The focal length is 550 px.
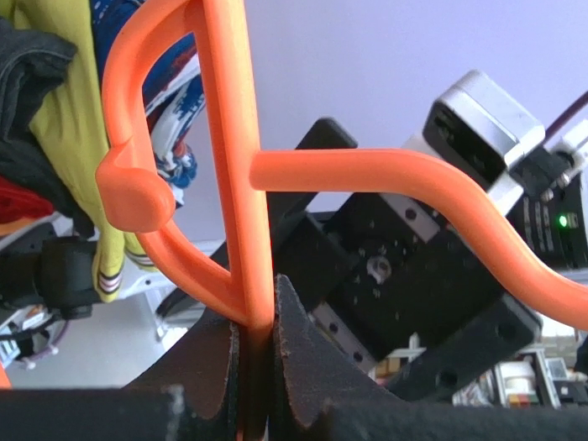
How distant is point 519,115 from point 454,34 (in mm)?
517

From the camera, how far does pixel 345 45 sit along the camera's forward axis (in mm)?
722

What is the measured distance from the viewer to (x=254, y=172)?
0.310 ft

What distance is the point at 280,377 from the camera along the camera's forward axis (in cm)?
8.1

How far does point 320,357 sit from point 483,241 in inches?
1.42

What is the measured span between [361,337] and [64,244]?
0.385 metres

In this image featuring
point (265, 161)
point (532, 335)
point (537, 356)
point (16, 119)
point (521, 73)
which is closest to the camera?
point (265, 161)

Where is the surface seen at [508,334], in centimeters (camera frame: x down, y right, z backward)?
(4.8, 8.9, -23.3)

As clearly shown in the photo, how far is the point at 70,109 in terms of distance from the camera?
359 mm

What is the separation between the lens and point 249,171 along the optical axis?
0.310 feet

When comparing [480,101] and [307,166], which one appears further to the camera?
[480,101]

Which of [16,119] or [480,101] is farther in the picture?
[16,119]

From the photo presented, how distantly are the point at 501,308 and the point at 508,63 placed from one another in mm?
548

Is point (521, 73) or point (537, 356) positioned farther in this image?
point (537, 356)

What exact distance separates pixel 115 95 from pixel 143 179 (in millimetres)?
17

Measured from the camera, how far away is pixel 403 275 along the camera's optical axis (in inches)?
10.39

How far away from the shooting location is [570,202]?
281 millimetres

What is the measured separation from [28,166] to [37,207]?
63mm

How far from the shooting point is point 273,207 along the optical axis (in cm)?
26.0

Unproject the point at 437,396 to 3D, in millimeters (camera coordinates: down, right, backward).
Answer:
(76, 61, -240)

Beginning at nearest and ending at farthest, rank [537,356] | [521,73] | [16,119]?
[16,119], [521,73], [537,356]

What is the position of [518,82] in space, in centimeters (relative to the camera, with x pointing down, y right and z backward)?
(-17.5, 28.3, -70.3)

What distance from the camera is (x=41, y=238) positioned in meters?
0.667
